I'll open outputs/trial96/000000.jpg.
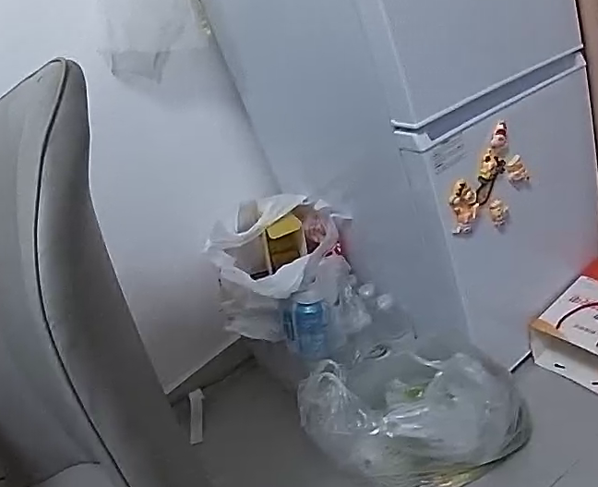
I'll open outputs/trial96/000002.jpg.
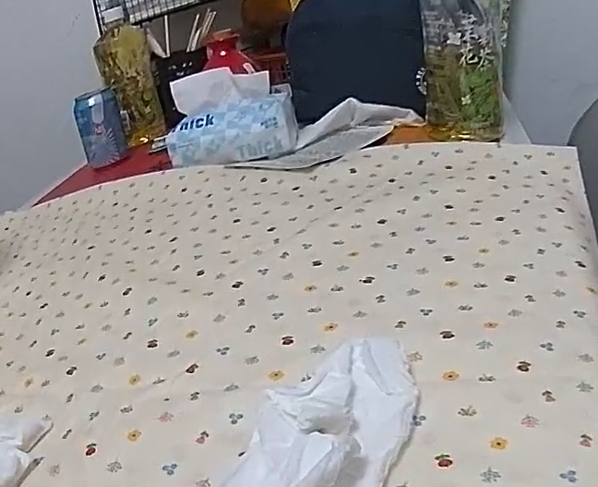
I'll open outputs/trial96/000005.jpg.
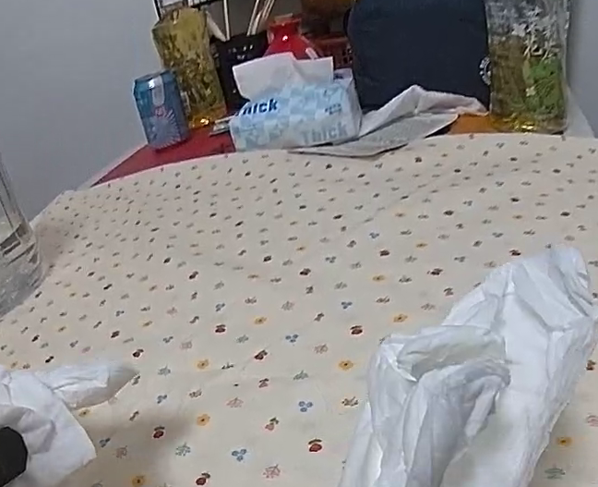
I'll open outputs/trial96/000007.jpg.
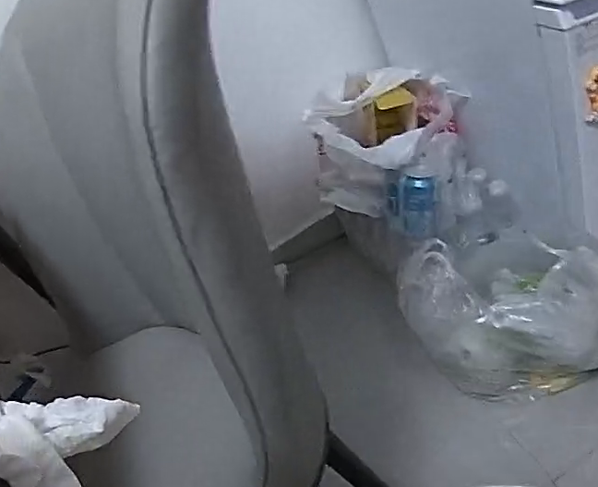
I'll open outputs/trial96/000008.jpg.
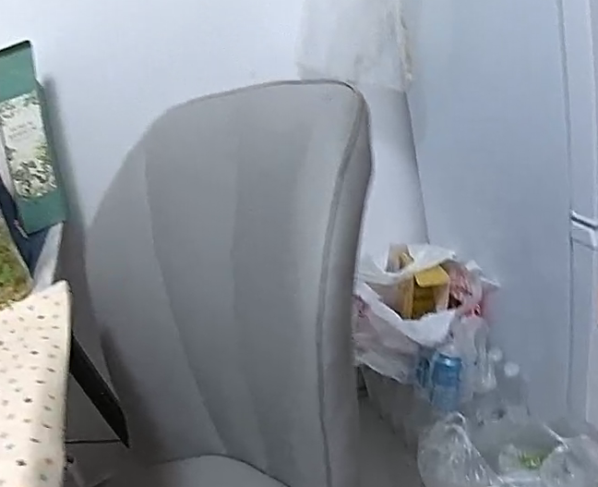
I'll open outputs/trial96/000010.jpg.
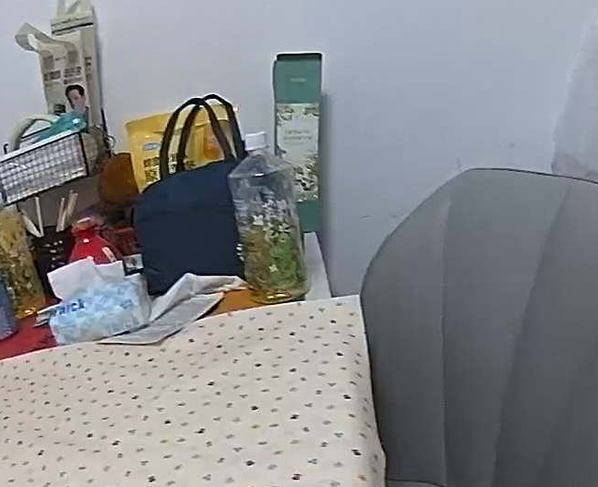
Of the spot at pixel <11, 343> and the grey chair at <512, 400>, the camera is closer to the grey chair at <512, 400>.
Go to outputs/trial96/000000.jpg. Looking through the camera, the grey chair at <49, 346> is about 37.7 centimeters away.
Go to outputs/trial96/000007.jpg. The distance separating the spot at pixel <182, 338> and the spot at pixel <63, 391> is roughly 19.0 centimeters.
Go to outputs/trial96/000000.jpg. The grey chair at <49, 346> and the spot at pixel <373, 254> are 78.8 centimeters apart.
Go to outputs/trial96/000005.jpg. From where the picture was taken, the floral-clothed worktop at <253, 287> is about 38.9 centimeters away.
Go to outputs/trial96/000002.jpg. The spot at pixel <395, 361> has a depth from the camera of 25.9 centimeters.
